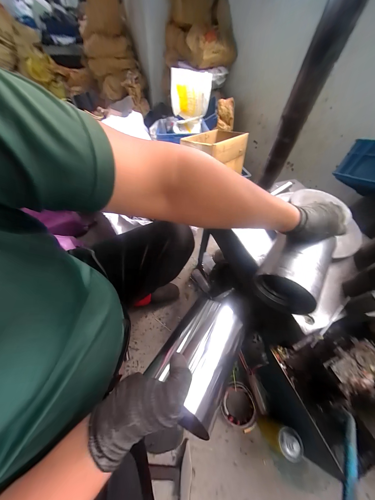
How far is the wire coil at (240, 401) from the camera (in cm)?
59.4
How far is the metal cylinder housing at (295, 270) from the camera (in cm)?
36.5
